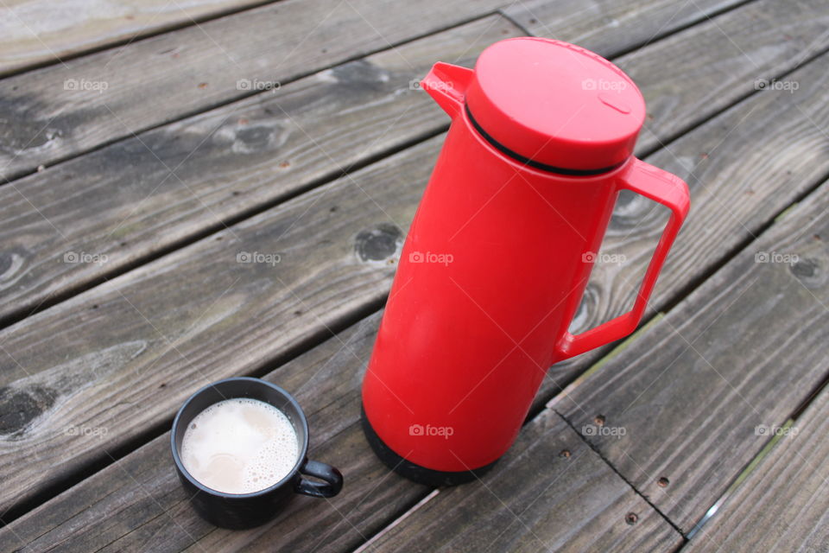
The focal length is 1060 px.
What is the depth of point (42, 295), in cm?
80.8
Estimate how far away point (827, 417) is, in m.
0.82
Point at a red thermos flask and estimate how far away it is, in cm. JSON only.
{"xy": [504, 252], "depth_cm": 60.8}
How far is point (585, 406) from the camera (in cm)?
81.3
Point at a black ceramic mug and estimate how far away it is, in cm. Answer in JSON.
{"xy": [270, 494], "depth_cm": 65.9}
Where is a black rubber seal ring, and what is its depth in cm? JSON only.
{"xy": [529, 161], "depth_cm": 57.3}
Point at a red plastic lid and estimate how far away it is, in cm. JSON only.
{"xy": [554, 104], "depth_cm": 57.7}
